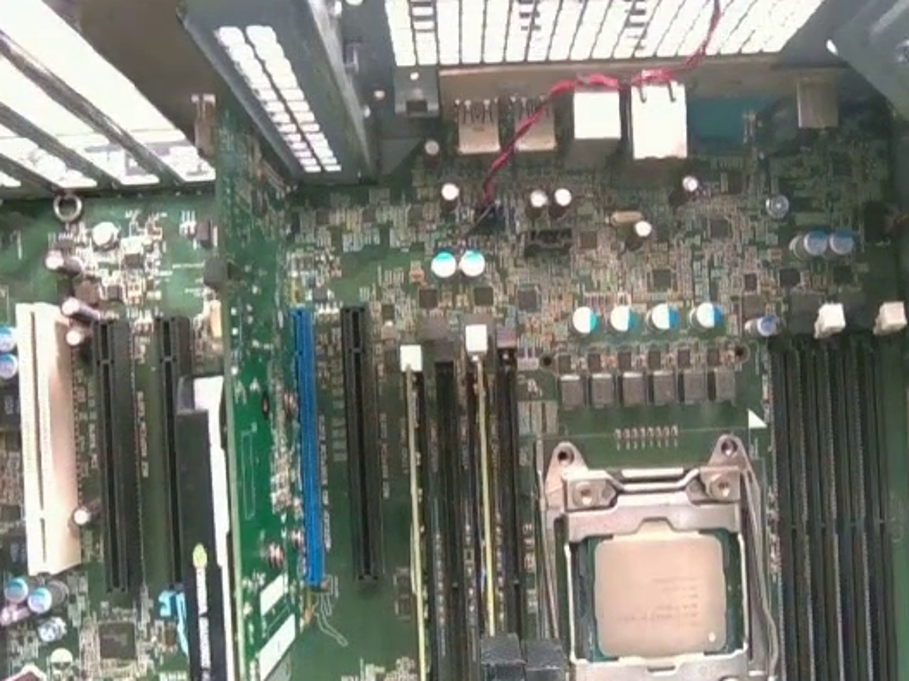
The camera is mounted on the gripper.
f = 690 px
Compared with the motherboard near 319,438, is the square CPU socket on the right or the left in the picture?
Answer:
right
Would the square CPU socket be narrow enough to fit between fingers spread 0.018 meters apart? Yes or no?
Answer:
no
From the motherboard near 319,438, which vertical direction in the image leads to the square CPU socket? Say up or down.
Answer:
down
